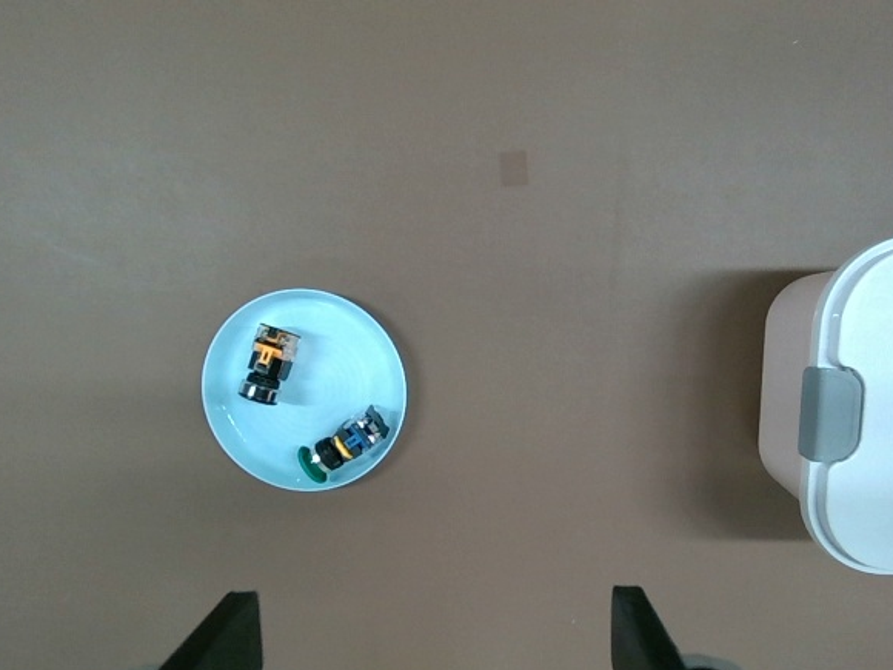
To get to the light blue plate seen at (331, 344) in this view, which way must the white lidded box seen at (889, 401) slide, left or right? Left.
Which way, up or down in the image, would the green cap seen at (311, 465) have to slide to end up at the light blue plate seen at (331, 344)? Up.
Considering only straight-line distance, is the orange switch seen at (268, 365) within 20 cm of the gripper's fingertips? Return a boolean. False
